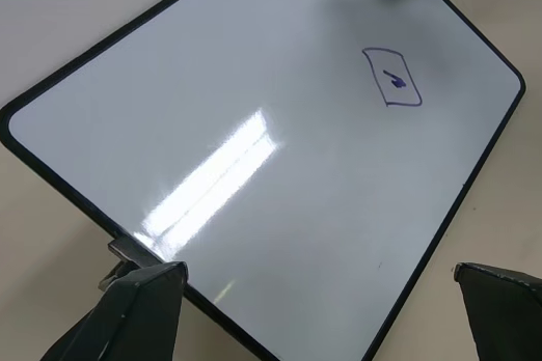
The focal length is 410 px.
The whiteboard located at column 286, row 143 stays where it is. Does the drawing need to move up or down in the image to get there?
Options: down | up
Answer:
down
The whiteboard located at column 286, row 143 stays put; if you carried the drawing there, would you move it right or left across the image?
Options: right | left
Answer:
left
